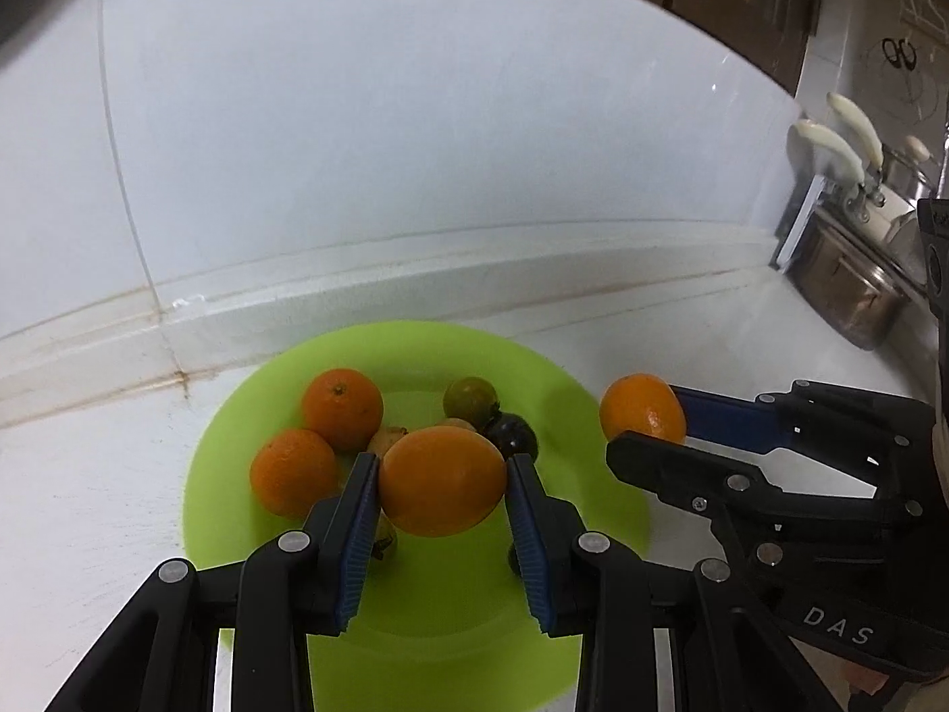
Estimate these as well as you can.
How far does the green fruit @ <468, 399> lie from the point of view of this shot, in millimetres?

The camera is 207 mm from the green fruit @ <468, 399>.

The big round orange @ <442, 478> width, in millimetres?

I'd say 34 mm.

